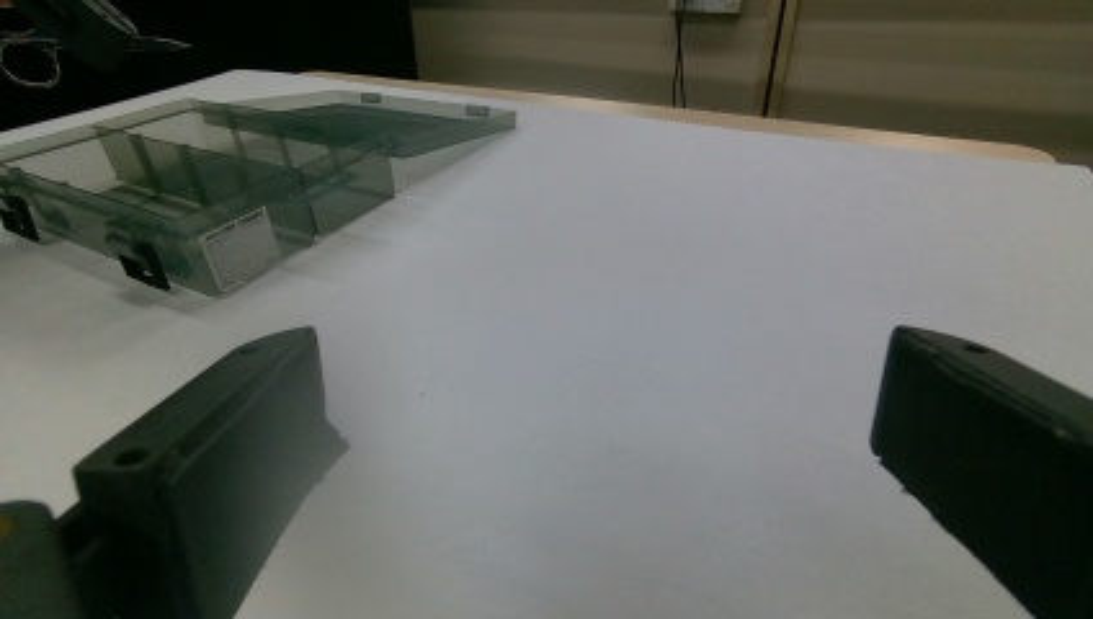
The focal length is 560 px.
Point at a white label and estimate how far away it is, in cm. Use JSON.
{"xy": [241, 251], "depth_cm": 25.7}
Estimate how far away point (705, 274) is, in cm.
25.5
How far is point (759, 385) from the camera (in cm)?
19.6
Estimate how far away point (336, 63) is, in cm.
122.7
